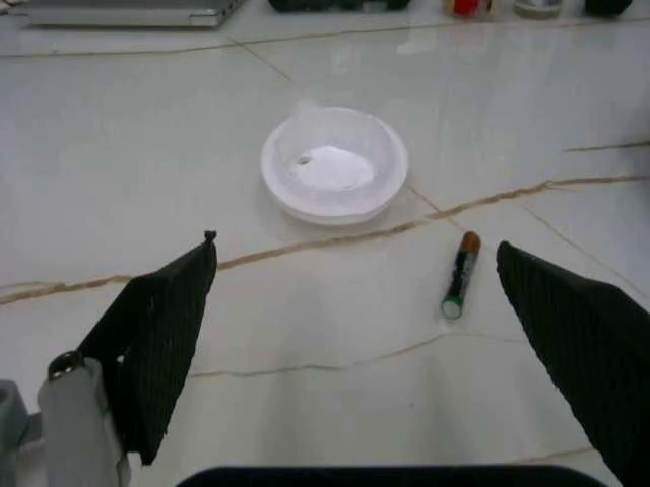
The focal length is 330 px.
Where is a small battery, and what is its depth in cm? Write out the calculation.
Position in the image: (458, 275)
Opposite edges: (448, 319), (473, 231)
Apparent size = √((473 − 448)² + (319 − 231)²) = 91 px
True size ≈ 4.7 cm
Distance = focal length × true size ÷ apparent size = 330 × 4.7 ÷ 91 = 17.0 cm
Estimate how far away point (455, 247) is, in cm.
19.4
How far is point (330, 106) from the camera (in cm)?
30.3
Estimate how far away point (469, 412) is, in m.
0.14
